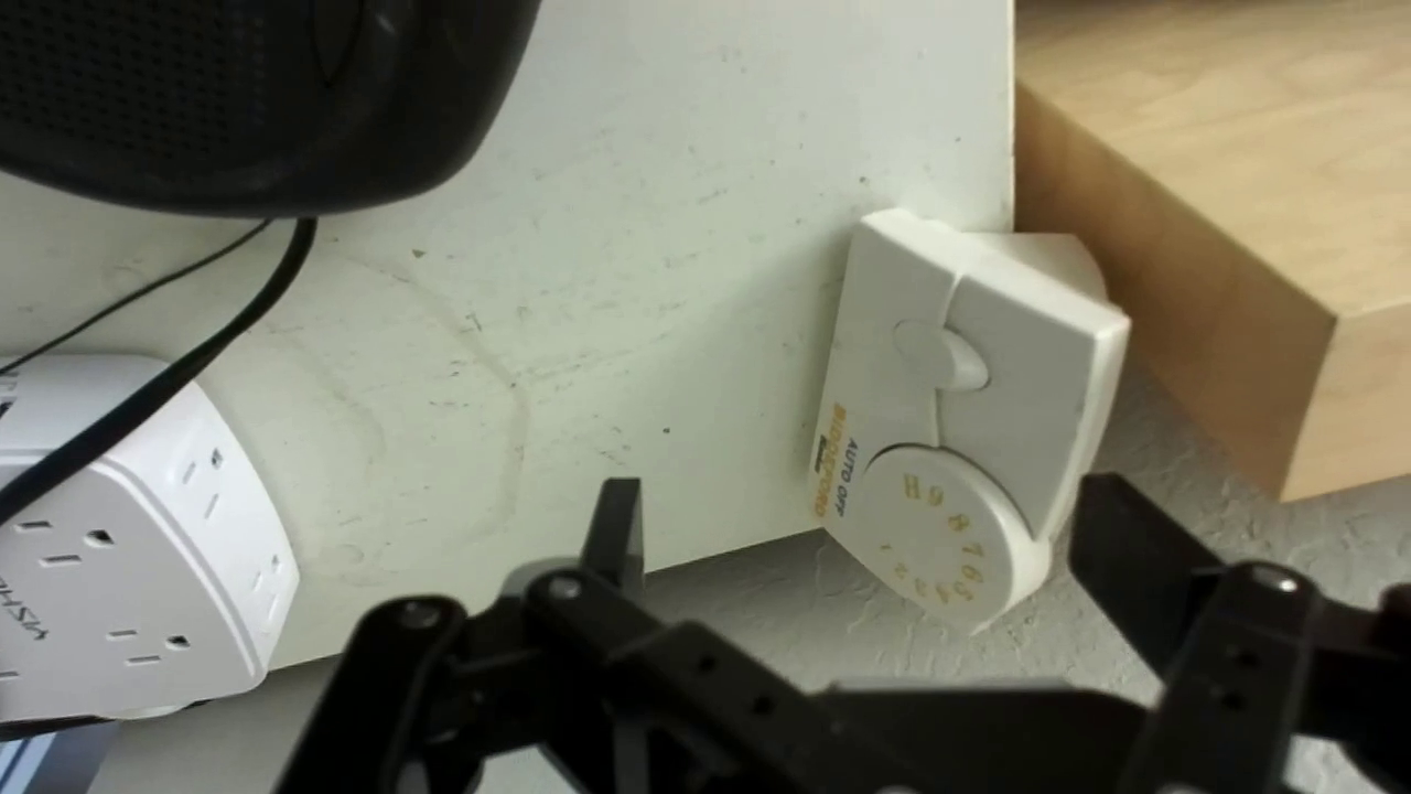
[request] To centre the white Biddeford dial controller by extending the frame, which side should I extend, left or right?
[reply] Right
[request] Compared with the left side of the image, does the right side show more or less of the white Biddeford dial controller?
[reply] More
